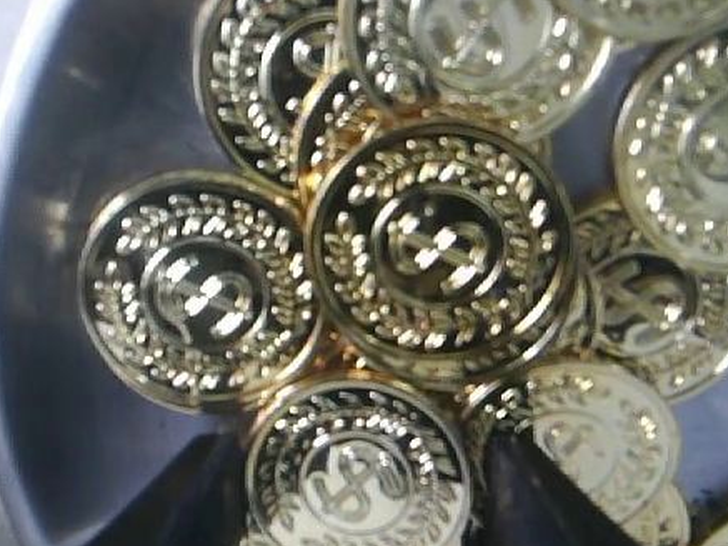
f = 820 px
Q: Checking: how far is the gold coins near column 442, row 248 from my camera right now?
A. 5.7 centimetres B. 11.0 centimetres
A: B
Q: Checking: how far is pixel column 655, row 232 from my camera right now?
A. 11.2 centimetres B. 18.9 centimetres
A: A
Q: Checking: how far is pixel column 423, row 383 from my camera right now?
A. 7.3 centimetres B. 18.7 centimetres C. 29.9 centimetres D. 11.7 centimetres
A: D
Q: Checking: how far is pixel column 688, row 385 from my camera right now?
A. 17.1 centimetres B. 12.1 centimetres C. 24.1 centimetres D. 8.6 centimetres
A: B
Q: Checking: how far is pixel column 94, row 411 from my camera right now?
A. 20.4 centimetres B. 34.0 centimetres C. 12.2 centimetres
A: C
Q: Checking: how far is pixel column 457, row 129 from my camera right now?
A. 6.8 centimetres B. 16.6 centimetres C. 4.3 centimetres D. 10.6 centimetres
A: D
